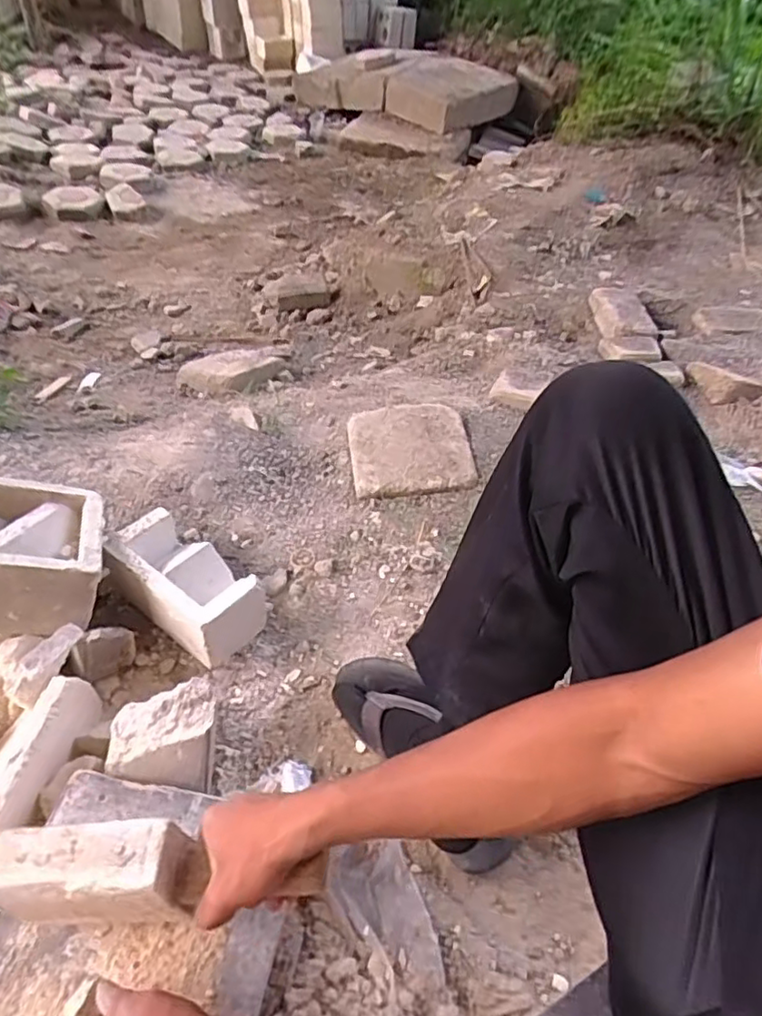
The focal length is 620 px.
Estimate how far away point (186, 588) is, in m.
0.774
